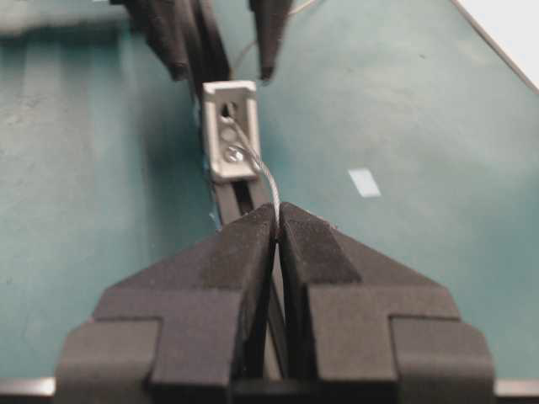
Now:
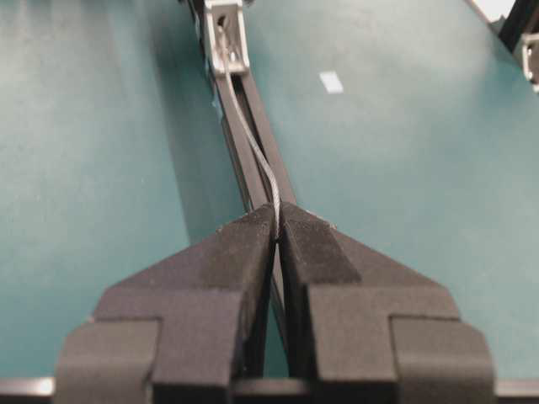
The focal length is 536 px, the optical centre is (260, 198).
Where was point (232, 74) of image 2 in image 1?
[236, 179]
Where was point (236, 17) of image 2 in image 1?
[245, 105]
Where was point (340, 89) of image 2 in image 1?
[377, 193]
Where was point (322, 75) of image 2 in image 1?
[352, 173]
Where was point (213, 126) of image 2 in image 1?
hidden
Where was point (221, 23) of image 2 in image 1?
[225, 113]
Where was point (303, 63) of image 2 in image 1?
[329, 157]
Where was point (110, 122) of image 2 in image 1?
[79, 233]
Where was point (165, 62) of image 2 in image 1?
[157, 154]
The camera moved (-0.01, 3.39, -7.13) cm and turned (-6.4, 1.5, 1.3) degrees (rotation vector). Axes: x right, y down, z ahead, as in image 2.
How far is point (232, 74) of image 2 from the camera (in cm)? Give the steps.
Match in image 1: (236, 179)
Lens distortion: small
With the camera's turn undone = (236, 179) rotated by (6.4, -1.5, -1.3) degrees = (220, 119)
Disparity in y = 119 - 74 = 45 px
Pixels from centre = 119 - 198 = -79 px
Depth = (focal length * move down - pixels from centre * move ahead) / disparity = (536 * 3.39 - (-79) * (-7.13)) / 45 = (1817.04 - 563.27) / 45 = 1253.77 / 45 = 27.9 cm
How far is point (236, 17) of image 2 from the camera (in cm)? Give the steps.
Match in image 1: (245, 105)
Lens distortion: small
With the camera's turn undone = (245, 105) rotated by (6.4, -1.5, -1.3) degrees = (227, 42)
Disparity in y = 42 - 17 = 25 px
Pixels from centre = 42 - 198 = -156 px
Depth = (focal length * move down - pixels from centre * move ahead) / disparity = (536 * 3.39 - (-156) * (-7.13)) / 25 = (1817.04 - 1112.28) / 25 = 704.76 / 25 = 28.2 cm
